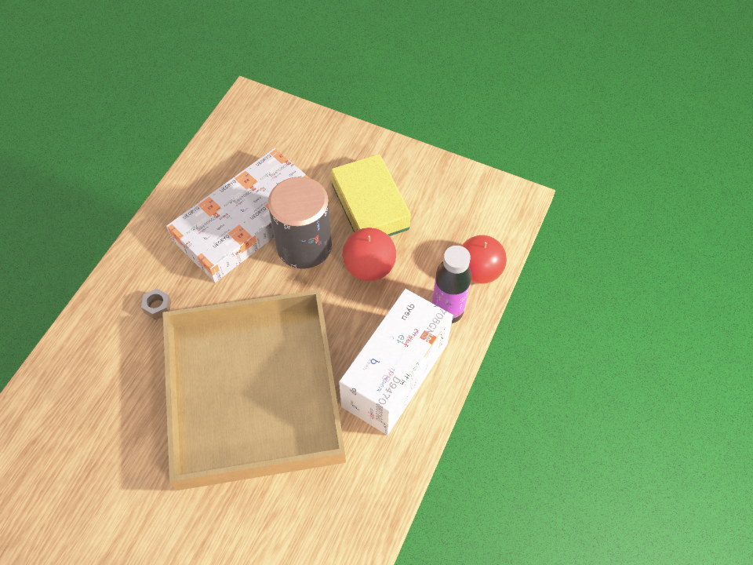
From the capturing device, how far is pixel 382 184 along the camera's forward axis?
1.06 meters

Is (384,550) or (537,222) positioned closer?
(384,550)

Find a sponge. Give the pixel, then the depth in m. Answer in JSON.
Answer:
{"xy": [370, 196], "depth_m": 1.051}

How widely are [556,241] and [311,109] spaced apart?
3.228ft

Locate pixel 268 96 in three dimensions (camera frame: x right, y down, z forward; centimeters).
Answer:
(-16.4, -28.2, 118.6)

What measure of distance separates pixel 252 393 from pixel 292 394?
4.7 cm

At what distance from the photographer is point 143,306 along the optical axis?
98.6 centimetres

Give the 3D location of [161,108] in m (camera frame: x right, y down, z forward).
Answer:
(-0.600, -0.486, 2.183)

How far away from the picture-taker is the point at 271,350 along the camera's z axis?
3.191 feet

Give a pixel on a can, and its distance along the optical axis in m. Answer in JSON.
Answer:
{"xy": [300, 222], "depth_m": 0.941}

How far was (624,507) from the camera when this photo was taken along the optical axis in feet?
5.39

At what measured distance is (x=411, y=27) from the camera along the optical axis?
2349 millimetres

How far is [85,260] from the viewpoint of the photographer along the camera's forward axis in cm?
193.5

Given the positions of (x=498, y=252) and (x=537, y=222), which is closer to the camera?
(x=498, y=252)

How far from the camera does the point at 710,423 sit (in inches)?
68.32

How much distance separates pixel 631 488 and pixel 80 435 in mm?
1188

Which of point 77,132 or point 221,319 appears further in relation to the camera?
point 77,132

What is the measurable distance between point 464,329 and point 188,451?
0.37 m

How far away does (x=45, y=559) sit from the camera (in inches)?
33.47
